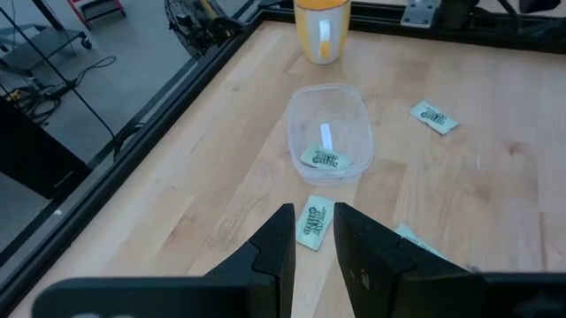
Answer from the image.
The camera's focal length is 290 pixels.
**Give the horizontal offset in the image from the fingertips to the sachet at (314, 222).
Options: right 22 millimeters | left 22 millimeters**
right 22 millimeters

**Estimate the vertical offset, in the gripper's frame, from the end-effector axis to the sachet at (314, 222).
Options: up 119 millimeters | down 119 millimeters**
down 119 millimeters

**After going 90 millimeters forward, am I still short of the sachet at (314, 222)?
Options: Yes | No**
Yes

